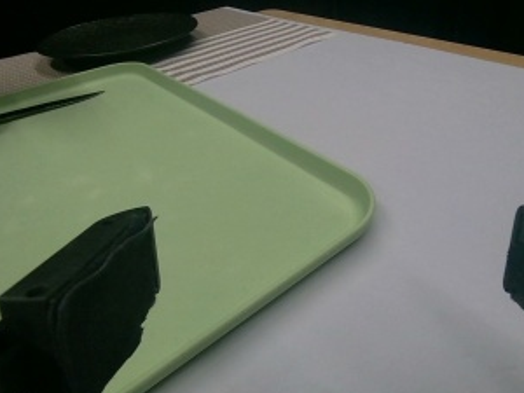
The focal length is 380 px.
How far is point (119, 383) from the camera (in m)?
0.14
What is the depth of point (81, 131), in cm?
31.8
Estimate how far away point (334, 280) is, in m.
0.18
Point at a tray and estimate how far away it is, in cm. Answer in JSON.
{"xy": [262, 208], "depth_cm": 22.3}
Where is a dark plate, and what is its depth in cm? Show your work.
Location: (110, 41)
Endpoints: (39, 50), (193, 28)
Apparent size = √((193 − 39)² + (50 − 28)²) = 156 px
Real size ≈ 19.8 cm
Distance = focal length × real size ÷ apparent size = 380 × 19.8 ÷ 156 = 48.2 cm
